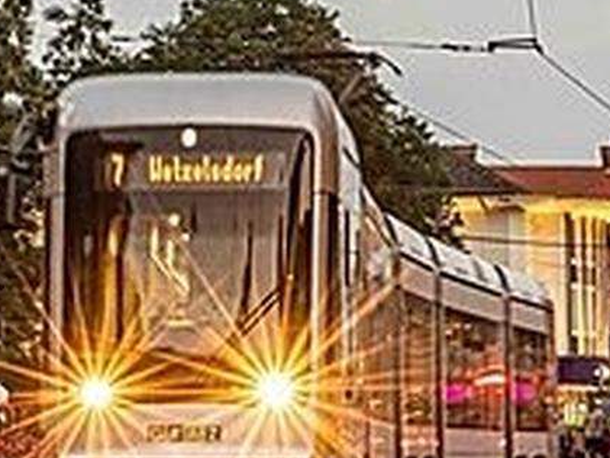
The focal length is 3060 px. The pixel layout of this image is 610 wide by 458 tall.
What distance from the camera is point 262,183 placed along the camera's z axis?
2461 centimetres

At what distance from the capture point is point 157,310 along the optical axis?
24.3m

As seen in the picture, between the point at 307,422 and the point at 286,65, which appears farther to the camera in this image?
the point at 286,65

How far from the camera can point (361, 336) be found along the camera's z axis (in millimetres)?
26923

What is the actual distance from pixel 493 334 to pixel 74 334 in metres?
15.4

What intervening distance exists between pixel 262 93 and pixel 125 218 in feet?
5.11

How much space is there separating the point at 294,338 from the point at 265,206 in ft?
3.55

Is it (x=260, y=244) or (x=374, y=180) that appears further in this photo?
(x=374, y=180)

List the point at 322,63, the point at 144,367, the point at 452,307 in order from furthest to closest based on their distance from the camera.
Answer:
the point at 322,63, the point at 452,307, the point at 144,367

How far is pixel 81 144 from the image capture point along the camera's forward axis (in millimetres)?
24853

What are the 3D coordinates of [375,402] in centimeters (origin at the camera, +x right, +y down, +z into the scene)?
(67, 162, 2876)

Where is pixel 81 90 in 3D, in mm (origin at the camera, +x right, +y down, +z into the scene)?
(-1840, -1144, 25424)

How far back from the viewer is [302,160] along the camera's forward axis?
24.7 meters

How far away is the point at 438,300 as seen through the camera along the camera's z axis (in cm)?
3491

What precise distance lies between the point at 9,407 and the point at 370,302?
31875mm

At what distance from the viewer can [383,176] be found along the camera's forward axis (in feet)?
244

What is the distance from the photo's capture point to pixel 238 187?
24.6 meters

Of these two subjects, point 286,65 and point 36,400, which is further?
point 286,65

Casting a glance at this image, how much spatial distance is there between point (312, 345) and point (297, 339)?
0.19 metres

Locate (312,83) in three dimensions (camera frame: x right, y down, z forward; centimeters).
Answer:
(6, -121, 2556)

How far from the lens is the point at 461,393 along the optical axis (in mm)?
36858

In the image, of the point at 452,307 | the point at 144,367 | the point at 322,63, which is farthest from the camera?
the point at 322,63

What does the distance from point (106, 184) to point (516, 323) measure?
17001 mm
